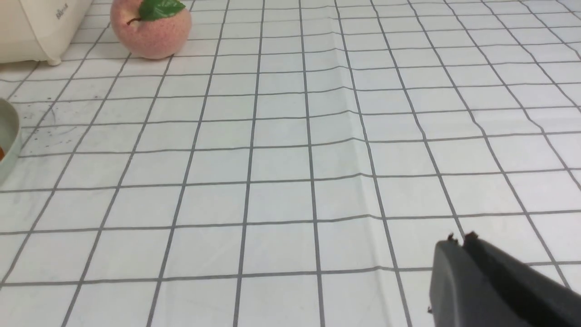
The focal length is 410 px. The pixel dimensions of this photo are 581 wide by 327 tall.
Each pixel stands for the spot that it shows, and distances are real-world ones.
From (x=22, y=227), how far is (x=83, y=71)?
0.209 metres

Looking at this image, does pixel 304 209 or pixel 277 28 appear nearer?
pixel 304 209

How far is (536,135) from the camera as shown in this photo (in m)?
0.343

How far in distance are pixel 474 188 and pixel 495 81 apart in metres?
0.154

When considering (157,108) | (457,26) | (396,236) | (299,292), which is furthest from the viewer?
(457,26)

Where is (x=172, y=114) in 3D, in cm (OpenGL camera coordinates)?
(-11.6, 5.2, -37.7)

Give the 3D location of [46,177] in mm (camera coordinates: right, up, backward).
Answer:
(-197, -5, -322)

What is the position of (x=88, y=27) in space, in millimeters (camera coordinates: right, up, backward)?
(-261, 179, -513)

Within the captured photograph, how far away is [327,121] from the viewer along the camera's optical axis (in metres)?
0.364

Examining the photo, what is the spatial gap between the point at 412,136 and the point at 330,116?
0.240 feet

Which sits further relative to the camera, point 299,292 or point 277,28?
point 277,28

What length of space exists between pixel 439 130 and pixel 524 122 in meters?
0.074

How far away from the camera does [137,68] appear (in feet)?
1.435

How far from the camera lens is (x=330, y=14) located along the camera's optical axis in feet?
1.713

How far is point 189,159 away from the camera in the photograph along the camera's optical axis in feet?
1.092

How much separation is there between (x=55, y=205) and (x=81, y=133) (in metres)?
0.083

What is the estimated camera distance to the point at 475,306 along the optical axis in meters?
0.077

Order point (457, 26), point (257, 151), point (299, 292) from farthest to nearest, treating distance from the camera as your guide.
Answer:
point (457, 26) > point (257, 151) > point (299, 292)

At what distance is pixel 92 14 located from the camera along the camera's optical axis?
0.539m

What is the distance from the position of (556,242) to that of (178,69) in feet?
1.215

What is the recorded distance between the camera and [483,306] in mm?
77

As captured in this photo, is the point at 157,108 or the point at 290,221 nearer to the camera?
the point at 290,221

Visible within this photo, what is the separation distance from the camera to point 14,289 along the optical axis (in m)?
0.252
